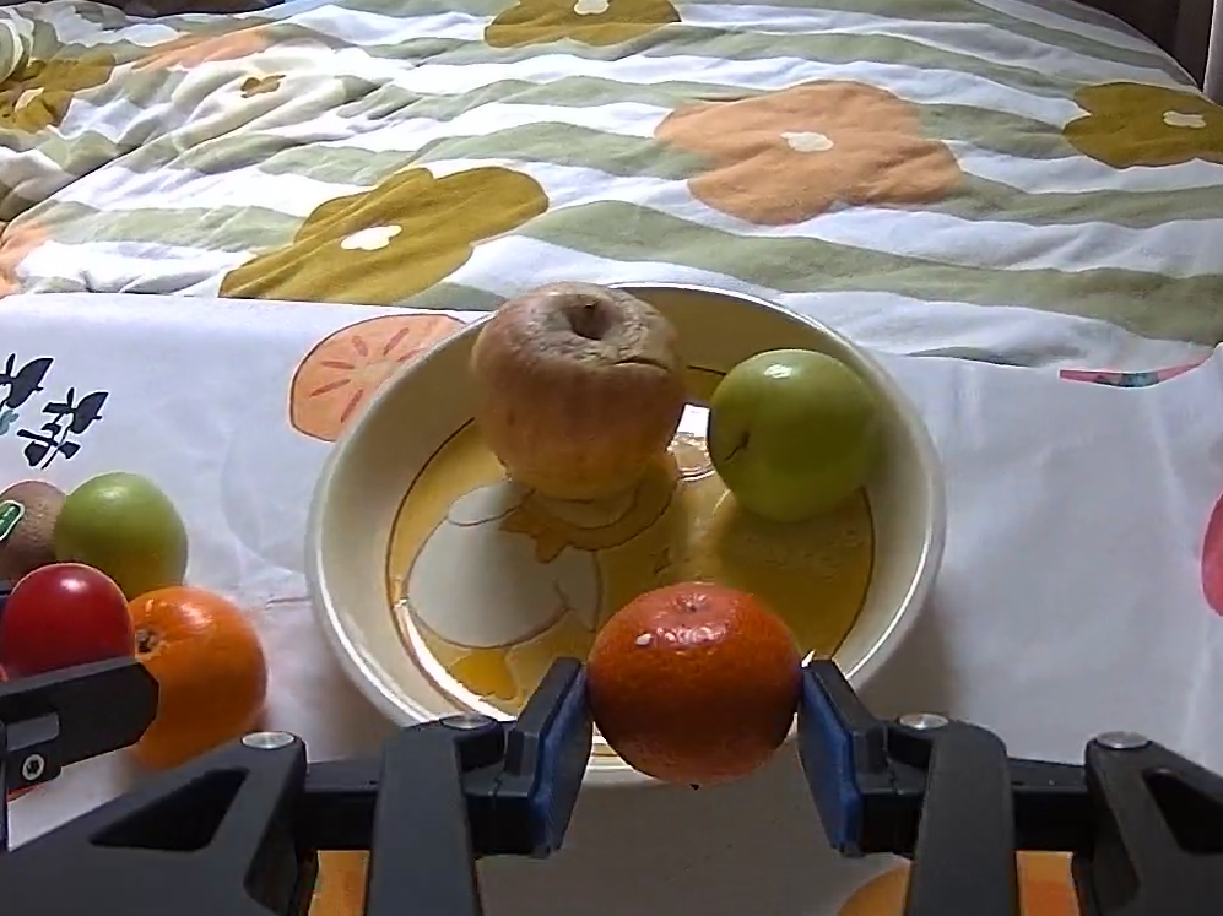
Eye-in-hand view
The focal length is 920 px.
Let me know whether the green fruit exceeds 3cm in width. Yes or no? Yes.
Let me know whether the brownish apple exceeds 4cm in width. Yes or no? Yes.
Is the small orange mandarin farther from the camera than the kiwi, or is it the other way around? It would be the kiwi.
Range to the green fruit? 27.6cm, roughly.
What distance is there between the brownish apple at pixel [577, 390] and the green fruit at pixel [797, 434]? The distance is about 6.8cm.
How far would I have to move to get from the small orange mandarin at pixel [692, 681] to the kiwi at pixel [17, 526] in a straight line? My estimate is 29.5cm.
